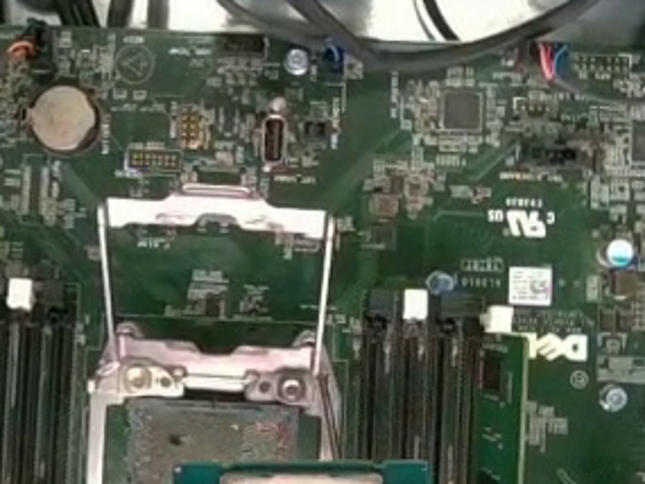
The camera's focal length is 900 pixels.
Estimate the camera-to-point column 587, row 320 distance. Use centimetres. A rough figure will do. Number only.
28
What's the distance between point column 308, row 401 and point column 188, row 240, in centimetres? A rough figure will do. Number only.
6
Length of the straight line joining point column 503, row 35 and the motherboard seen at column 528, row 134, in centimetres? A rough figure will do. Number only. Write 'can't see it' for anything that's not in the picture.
3
